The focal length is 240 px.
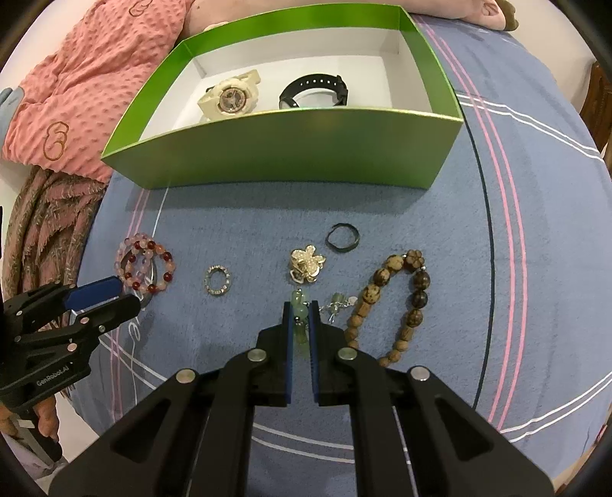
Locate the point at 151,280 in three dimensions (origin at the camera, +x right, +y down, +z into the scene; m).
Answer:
(-0.136, 0.028, 0.180)

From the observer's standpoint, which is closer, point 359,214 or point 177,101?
point 359,214

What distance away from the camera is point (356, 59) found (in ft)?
0.66

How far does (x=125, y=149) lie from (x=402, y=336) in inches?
9.39

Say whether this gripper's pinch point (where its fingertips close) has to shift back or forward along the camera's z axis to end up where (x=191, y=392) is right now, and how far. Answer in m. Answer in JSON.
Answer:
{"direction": "back", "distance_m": 0.074}

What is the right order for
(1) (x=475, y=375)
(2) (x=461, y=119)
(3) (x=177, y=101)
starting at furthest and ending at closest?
(3) (x=177, y=101) → (1) (x=475, y=375) → (2) (x=461, y=119)

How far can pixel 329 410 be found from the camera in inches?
4.98

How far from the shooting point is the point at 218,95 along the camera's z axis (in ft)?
0.57

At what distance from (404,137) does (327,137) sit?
0.138 ft

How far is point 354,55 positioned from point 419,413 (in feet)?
1.05

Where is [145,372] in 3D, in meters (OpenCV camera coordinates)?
(-0.144, 0.113, 0.158)

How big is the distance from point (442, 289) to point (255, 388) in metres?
0.13

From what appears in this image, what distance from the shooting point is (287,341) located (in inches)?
3.40

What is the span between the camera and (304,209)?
167mm

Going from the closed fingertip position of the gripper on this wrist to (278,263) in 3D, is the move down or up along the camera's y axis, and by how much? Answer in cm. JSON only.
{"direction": "up", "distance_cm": 2.7}

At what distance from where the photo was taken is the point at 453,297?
12.9 cm

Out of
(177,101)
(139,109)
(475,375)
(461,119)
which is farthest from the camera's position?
(177,101)

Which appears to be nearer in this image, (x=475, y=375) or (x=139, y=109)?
(x=475, y=375)

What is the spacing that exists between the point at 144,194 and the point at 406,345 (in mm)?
280

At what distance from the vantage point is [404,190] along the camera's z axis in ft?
0.51

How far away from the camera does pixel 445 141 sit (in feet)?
0.32

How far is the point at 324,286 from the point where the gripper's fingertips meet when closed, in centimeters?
2.8

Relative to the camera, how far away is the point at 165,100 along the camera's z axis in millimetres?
204

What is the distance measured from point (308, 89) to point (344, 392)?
235 millimetres

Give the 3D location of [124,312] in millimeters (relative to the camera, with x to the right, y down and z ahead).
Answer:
(-126, 45, 127)

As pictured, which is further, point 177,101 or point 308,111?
point 177,101

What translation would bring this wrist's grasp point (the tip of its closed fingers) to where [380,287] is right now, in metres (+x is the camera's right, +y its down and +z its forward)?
(0.048, -0.013, 0.013)
